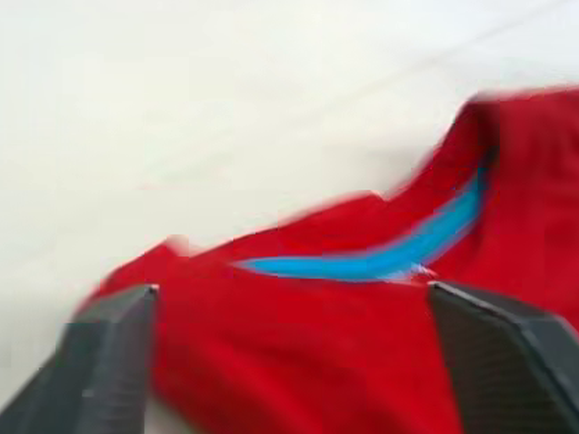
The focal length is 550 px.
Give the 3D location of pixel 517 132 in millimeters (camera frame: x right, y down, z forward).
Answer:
(84, -31, 214)

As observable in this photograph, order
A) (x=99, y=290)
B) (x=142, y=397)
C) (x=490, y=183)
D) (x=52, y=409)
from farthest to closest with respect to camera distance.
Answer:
(x=490, y=183)
(x=99, y=290)
(x=142, y=397)
(x=52, y=409)

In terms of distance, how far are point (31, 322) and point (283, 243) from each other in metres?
0.078

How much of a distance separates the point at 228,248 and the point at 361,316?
0.058 meters

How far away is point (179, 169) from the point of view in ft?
0.644

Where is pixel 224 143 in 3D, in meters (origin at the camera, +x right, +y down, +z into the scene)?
(-0.026, -0.029, 0.216)

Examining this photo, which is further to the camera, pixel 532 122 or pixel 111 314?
pixel 532 122

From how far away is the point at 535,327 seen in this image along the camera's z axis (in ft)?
0.242

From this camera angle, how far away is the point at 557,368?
67mm

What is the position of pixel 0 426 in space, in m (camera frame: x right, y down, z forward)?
(-0.033, 0.024, 0.057)

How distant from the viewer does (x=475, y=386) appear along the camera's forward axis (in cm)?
8.3

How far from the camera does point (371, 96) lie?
0.276 meters

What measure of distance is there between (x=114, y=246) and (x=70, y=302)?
0.025 m

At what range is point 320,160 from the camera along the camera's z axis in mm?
222

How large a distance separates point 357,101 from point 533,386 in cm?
21.3

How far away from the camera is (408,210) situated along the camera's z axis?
190 mm

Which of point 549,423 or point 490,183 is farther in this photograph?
point 490,183

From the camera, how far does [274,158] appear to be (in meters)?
0.214

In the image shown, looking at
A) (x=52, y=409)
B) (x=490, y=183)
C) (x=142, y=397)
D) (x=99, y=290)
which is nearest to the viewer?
(x=52, y=409)

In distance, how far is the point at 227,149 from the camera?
0.700ft

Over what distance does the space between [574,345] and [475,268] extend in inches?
4.24

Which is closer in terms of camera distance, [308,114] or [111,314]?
[111,314]

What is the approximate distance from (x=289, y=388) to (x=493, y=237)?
0.111m
